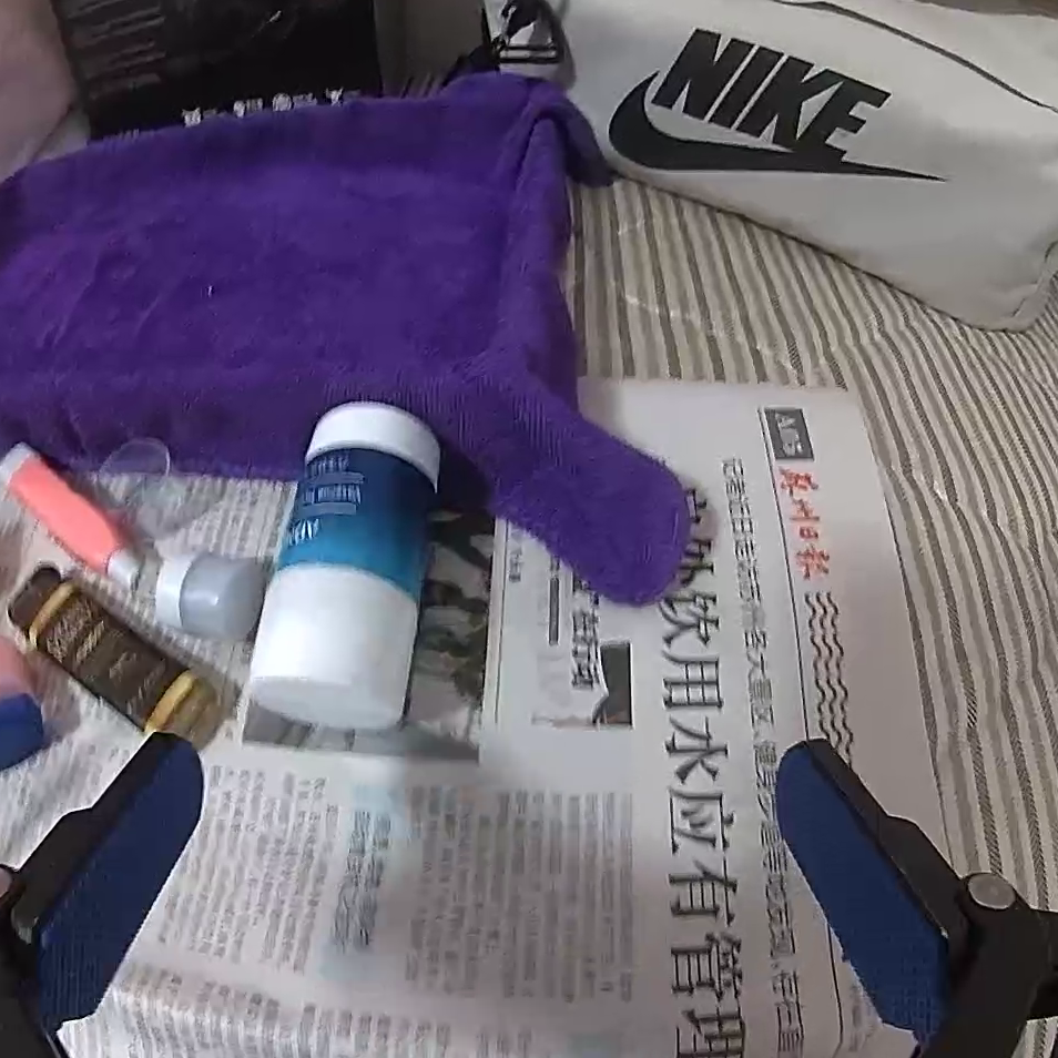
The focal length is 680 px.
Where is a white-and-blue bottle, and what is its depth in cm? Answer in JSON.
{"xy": [349, 568], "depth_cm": 14.7}
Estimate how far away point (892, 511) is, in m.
0.188
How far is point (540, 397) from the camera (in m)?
0.164
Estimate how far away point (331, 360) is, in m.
0.223
